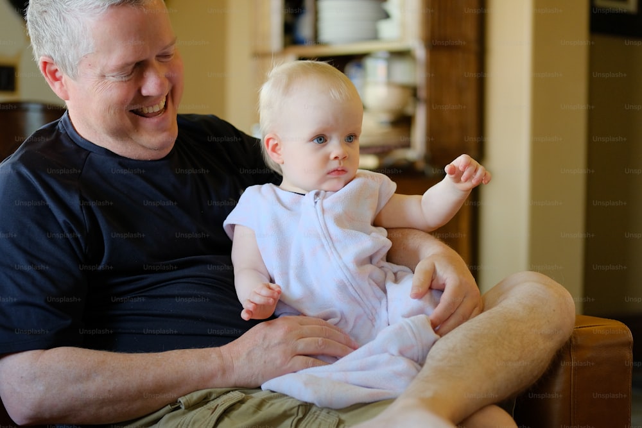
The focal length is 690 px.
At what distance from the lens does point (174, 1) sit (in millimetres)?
3943

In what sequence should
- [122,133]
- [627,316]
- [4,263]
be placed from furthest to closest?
[627,316]
[122,133]
[4,263]

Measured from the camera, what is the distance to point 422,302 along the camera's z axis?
1363 millimetres

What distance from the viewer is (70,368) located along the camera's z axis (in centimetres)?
125

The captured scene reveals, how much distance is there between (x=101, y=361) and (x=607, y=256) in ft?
10.5

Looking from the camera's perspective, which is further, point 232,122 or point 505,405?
point 232,122

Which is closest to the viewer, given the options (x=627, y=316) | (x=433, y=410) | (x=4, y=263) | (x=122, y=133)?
(x=433, y=410)

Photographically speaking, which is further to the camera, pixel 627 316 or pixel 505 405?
pixel 627 316

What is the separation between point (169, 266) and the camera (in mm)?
1502

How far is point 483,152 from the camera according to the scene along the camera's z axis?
3.56m

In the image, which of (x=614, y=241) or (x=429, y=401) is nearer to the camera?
(x=429, y=401)

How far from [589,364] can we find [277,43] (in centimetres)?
271

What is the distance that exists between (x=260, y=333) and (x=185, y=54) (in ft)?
9.80

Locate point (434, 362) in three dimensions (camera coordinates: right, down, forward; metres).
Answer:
(0.20, 0.26, 1.20)

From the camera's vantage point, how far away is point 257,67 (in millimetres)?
3742

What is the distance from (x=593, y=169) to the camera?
3715 millimetres

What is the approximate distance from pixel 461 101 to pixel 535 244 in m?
0.79

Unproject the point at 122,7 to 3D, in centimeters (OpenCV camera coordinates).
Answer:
(-42, -43, 145)

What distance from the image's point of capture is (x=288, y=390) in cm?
126

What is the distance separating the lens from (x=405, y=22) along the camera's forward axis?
3387 mm

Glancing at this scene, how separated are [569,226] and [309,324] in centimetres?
245

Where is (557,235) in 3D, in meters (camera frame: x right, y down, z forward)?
(1.16, 0.11, 3.41)

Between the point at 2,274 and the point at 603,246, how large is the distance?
327 centimetres
